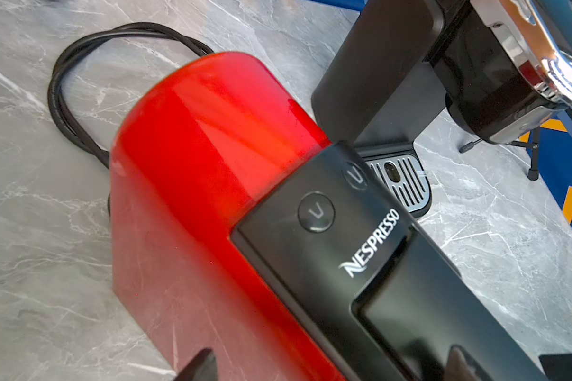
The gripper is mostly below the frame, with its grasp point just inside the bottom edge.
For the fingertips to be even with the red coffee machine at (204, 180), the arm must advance 3 centimetres.
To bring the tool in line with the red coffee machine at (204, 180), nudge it left.
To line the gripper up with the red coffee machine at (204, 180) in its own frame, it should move 4 centimetres left and 4 centimetres up.
